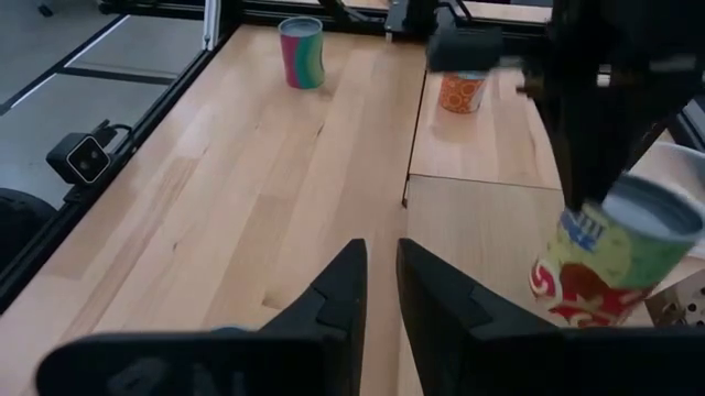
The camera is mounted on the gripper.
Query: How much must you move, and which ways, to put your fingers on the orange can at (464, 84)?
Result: 14 cm to the right, 3 cm up and 41 cm forward
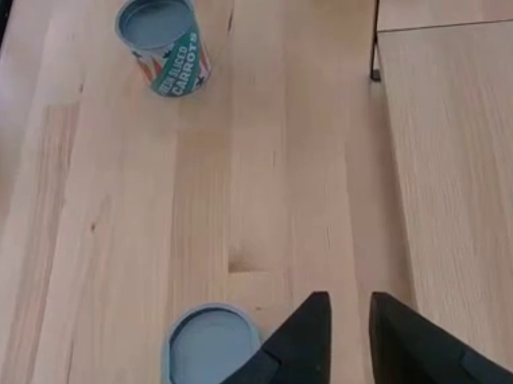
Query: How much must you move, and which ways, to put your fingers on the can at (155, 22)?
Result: 13 cm to the left, 10 cm up and 28 cm forward
